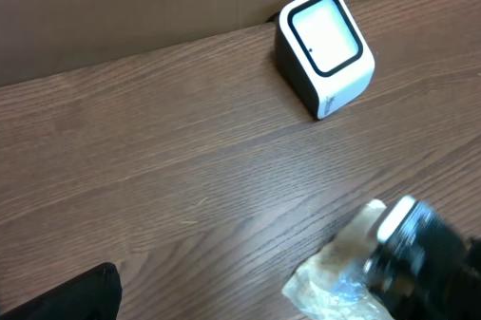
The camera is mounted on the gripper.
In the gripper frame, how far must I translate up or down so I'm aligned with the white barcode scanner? up 0.032 m
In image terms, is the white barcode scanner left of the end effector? nope
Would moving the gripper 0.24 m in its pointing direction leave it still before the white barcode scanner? yep
